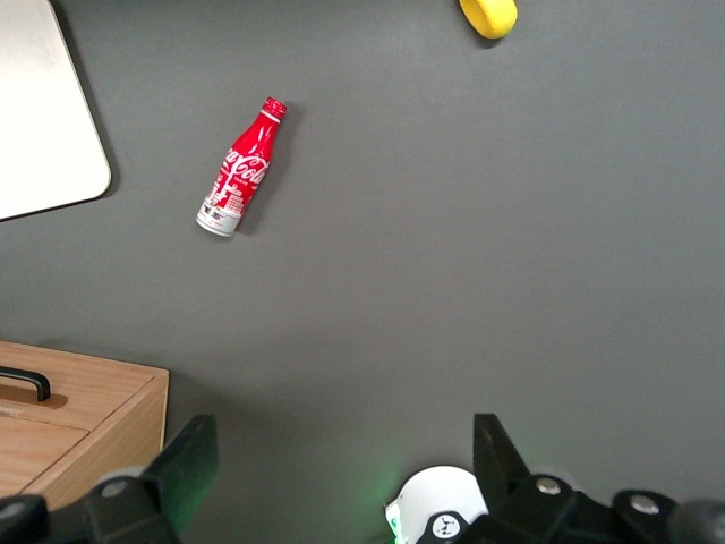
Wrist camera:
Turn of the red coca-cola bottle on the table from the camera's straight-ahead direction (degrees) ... 29
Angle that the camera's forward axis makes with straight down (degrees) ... 13
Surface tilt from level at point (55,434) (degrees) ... 87
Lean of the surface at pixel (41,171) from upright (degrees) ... 90
